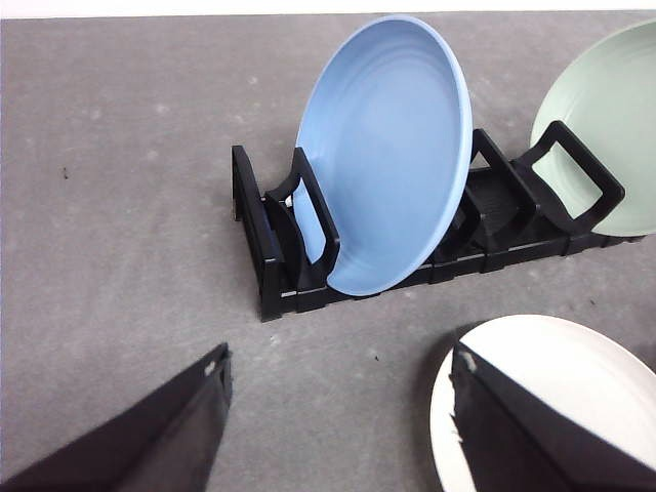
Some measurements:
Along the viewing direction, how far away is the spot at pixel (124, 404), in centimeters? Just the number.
31.7
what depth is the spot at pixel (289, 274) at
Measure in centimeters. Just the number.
37.8
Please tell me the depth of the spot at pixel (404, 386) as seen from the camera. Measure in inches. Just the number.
14.0
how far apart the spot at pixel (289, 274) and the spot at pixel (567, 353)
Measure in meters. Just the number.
0.234
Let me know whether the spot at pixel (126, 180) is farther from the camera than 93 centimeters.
No.
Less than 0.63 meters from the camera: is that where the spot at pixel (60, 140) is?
Yes.
